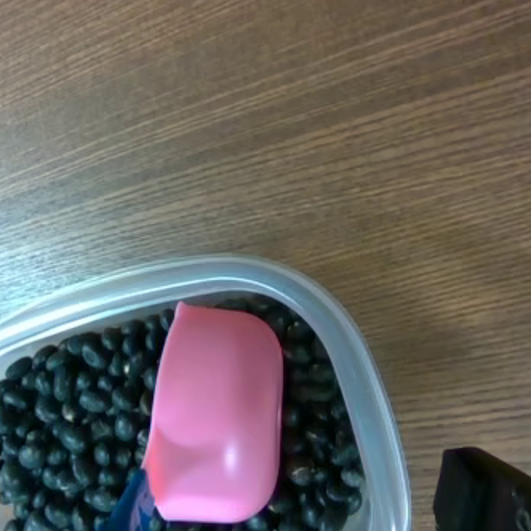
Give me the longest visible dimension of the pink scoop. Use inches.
2.6

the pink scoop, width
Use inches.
1.6

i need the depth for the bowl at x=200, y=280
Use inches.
6.3

